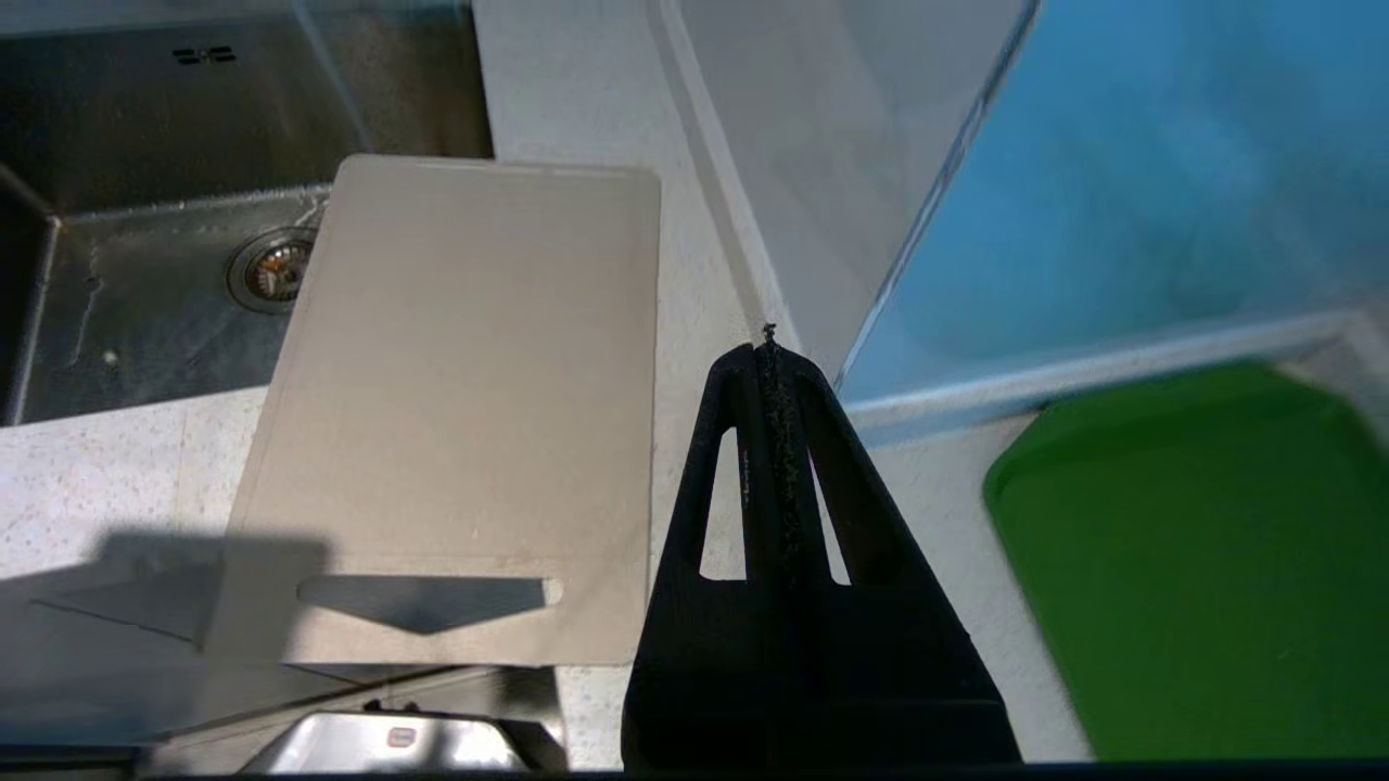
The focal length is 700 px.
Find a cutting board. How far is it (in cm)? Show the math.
Location: (450, 459)
Endpoints: (265, 404), (651, 426)
Apparent size = √((651 − 265)² + (426 − 404)²) = 387 px
Actual size ≈ 25.3 cm
Distance = focal length × actual size ÷ apparent size = 700 × 25.3 ÷ 387 = 45.8 cm
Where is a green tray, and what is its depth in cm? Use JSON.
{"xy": [1188, 489], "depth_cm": 46.2}
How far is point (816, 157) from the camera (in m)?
0.36
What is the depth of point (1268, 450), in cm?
47.2
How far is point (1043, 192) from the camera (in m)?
0.28
